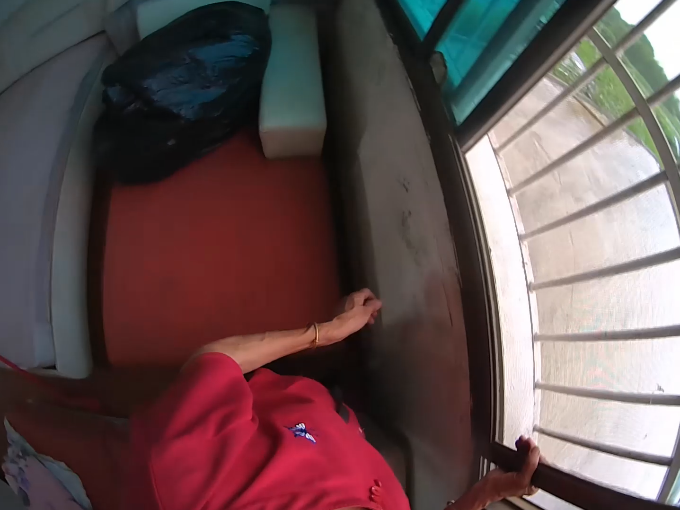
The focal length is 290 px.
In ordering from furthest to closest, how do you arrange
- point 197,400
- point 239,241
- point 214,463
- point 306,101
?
point 239,241 → point 306,101 → point 197,400 → point 214,463

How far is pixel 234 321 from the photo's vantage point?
87.4 centimetres

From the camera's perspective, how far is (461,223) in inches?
18.92

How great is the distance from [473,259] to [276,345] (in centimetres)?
34.5

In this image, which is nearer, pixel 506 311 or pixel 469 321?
pixel 469 321

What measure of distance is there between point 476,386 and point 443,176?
395 millimetres

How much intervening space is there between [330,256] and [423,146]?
0.551m

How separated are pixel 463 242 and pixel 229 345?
41.2 centimetres

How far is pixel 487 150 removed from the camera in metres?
0.621

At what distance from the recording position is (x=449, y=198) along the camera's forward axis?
0.516 metres

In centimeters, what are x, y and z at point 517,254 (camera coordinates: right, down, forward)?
(39.8, -0.3, 57.3)

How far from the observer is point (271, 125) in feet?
2.761

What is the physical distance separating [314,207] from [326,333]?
2.139 ft

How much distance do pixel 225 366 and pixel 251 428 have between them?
106mm

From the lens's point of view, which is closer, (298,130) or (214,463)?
(214,463)

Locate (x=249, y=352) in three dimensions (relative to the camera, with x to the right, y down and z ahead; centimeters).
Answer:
(-12.9, 13.8, 38.8)

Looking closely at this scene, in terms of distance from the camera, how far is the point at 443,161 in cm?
51.7

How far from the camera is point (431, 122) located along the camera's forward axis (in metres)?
0.540

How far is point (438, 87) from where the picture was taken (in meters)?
0.502

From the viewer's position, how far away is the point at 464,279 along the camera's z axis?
0.483 meters

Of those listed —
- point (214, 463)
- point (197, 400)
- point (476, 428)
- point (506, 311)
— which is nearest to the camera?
point (214, 463)

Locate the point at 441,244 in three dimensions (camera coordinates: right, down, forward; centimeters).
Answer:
(20.3, -2.1, 56.1)

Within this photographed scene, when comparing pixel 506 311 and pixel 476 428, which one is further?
pixel 506 311
